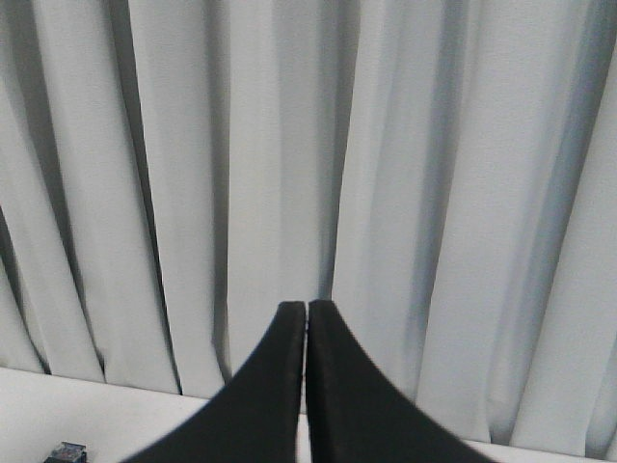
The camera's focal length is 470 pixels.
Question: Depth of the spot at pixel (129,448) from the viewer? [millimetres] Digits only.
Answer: 605

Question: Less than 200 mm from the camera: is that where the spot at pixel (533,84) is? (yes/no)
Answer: no

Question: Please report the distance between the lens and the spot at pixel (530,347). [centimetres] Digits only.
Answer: 56.9

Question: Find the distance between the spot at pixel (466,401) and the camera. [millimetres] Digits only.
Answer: 594

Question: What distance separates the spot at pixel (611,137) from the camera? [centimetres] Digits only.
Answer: 44.0

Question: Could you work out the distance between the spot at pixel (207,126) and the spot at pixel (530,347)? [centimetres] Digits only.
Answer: 45.6

